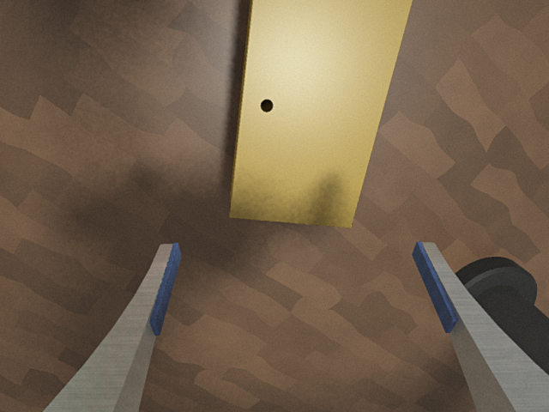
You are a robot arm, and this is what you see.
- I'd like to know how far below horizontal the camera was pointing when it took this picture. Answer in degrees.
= 64
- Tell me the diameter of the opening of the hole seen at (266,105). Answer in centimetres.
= 0.8
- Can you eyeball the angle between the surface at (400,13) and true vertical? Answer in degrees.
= 90
